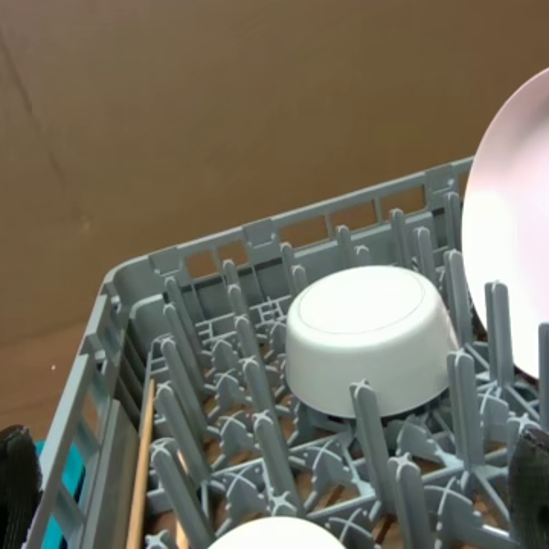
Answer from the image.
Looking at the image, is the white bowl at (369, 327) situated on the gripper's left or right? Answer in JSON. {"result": "right"}
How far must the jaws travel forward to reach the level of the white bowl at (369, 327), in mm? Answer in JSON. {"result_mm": 174}
